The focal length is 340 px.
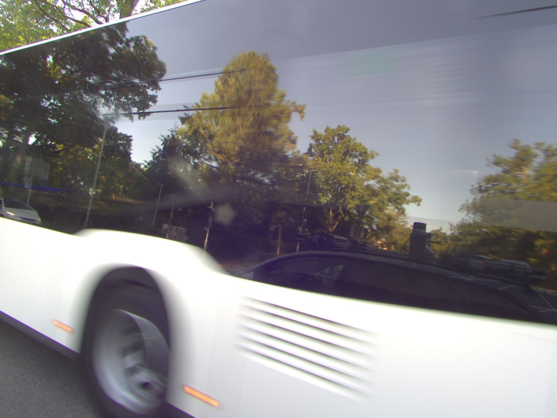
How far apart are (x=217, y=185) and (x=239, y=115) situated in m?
0.47

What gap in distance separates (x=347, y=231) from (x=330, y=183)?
0.24 metres

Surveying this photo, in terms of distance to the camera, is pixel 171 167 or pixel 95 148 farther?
pixel 95 148

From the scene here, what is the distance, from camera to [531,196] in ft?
4.44

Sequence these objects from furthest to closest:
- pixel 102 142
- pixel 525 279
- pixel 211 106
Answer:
pixel 102 142, pixel 211 106, pixel 525 279

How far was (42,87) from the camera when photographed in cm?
299

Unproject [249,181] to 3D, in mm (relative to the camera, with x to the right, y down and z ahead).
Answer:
(-227, -201, 2619)

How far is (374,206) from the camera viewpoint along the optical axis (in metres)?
1.55

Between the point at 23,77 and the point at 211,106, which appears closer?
the point at 211,106

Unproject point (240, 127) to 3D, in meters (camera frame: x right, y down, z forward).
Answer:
(-0.46, -0.94, 4.12)

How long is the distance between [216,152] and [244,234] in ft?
11.6

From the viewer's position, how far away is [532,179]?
134 cm

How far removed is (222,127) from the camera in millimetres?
4485

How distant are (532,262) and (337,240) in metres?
0.70

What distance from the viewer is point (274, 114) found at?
180 cm

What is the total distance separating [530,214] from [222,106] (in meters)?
1.61

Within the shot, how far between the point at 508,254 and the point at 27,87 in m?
3.98

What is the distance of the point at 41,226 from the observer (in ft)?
9.12

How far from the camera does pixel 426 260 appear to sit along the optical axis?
139cm

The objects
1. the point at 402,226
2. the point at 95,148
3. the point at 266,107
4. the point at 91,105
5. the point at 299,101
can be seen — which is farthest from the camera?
the point at 95,148

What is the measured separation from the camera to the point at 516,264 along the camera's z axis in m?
1.27

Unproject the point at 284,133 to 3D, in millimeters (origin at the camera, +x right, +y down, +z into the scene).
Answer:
(32, -384, 1838)

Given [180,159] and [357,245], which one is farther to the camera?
[180,159]
